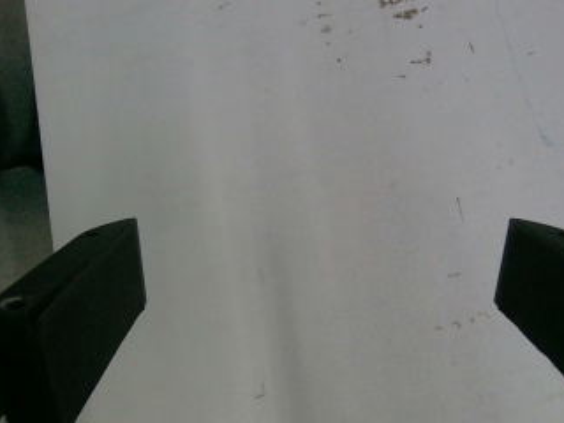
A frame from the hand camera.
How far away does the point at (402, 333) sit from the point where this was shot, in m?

roughly 0.216 metres

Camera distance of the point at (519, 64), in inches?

roughly 9.6 inches

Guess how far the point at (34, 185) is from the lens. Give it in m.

roughly 0.348 metres

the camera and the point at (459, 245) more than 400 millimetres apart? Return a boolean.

false

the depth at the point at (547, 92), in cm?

roughly 24.2 centimetres

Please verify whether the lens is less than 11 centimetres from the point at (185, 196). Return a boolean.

false

